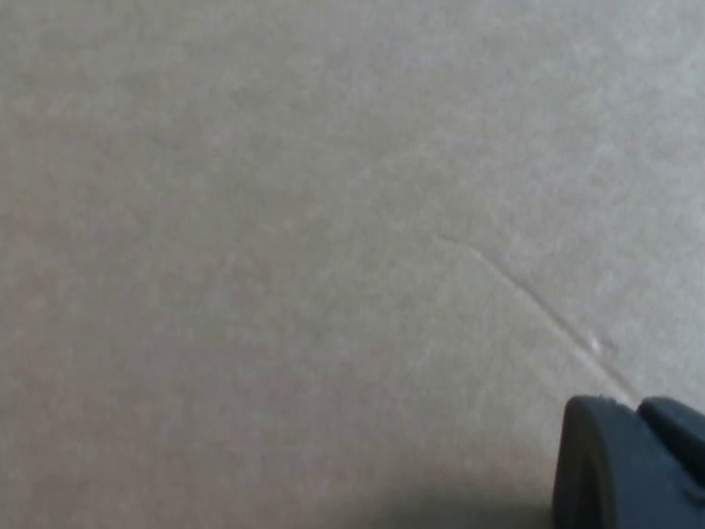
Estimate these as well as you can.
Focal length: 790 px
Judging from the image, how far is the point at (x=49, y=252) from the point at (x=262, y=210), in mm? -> 37mm
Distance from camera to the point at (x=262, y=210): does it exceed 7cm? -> Yes
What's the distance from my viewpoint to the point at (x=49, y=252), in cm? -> 13.3cm
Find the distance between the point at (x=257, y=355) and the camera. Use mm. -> 129mm
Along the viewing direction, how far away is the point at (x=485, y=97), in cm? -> 16.4cm
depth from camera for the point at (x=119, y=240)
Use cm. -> 13.6cm
